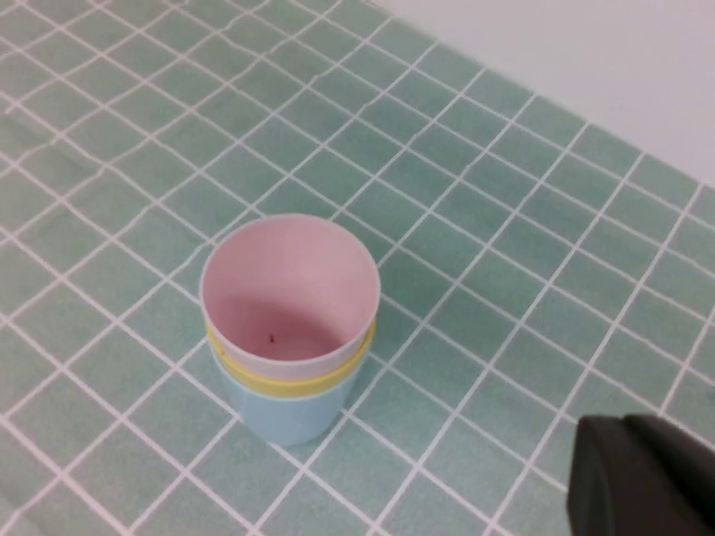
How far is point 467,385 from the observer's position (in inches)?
16.59

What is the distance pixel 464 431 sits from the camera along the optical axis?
404 millimetres

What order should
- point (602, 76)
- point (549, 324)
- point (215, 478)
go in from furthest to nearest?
point (602, 76) > point (549, 324) > point (215, 478)

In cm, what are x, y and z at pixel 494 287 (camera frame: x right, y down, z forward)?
(10.1, 0.7, 46.6)

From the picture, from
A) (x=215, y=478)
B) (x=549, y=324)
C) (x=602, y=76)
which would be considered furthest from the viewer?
(x=602, y=76)

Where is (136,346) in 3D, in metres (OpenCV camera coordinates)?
(-0.128, 0.042, 0.412)

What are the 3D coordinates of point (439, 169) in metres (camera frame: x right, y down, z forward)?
(0.071, -0.085, 0.524)

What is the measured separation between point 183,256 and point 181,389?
0.096 metres

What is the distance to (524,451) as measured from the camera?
15.82 inches

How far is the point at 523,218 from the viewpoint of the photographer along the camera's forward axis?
0.505 metres

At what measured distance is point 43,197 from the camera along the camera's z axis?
1.532 feet

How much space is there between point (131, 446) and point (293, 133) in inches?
10.49

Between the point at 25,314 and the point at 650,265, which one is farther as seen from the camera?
the point at 650,265

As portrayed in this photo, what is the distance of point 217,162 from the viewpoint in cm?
50.2

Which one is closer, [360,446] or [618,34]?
[360,446]

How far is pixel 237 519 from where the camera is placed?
1.188ft

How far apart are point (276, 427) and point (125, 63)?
0.346m

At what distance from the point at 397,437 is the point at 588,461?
30.0 centimetres

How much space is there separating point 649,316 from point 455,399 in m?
0.158

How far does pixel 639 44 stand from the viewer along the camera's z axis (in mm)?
492

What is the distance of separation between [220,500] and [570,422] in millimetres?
213

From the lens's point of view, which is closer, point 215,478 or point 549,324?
point 215,478

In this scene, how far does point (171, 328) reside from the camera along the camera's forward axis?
421 mm
